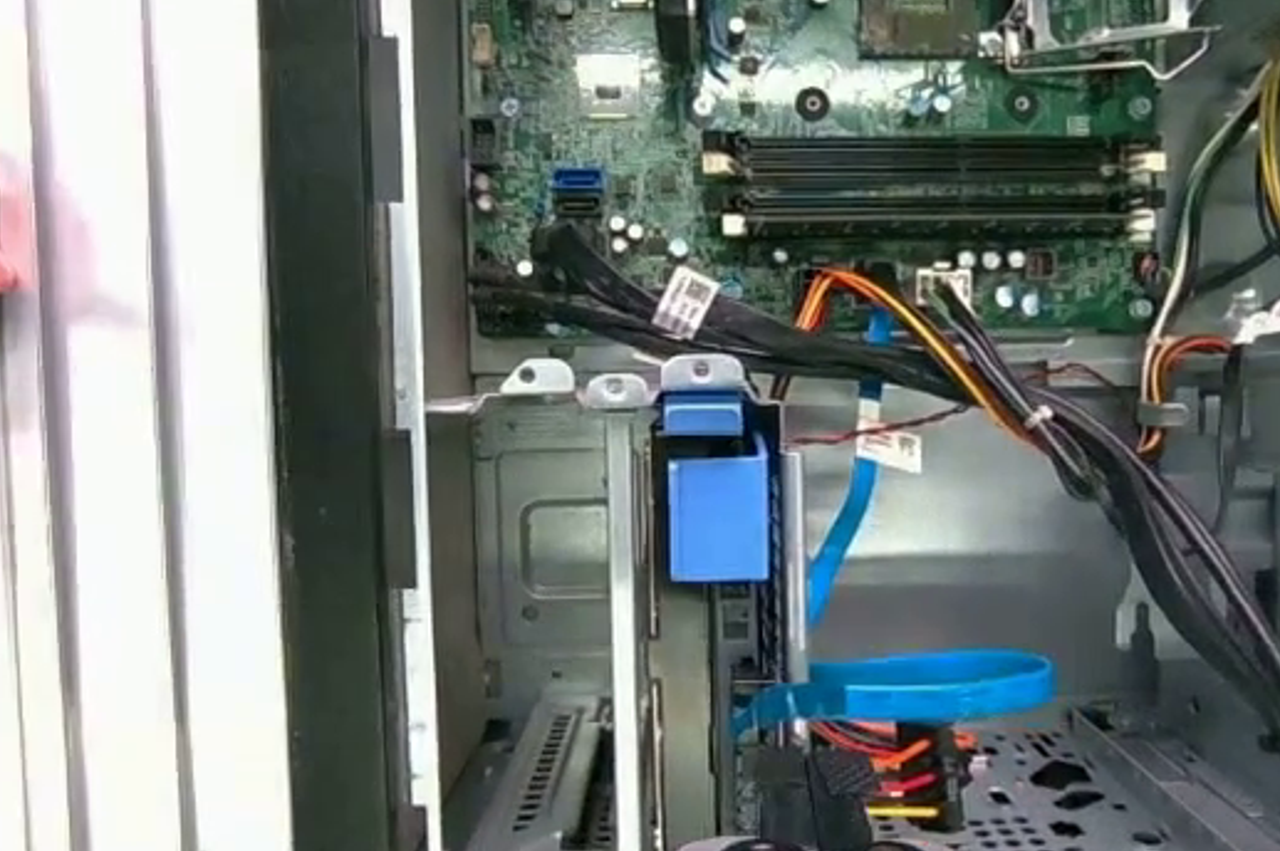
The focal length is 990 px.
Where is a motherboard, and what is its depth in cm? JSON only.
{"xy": [741, 70], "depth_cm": 34.4}
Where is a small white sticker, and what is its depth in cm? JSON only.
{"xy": [691, 293], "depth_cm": 27.4}
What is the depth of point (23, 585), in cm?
35.7
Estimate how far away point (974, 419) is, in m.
0.37
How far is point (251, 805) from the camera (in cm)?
36.5
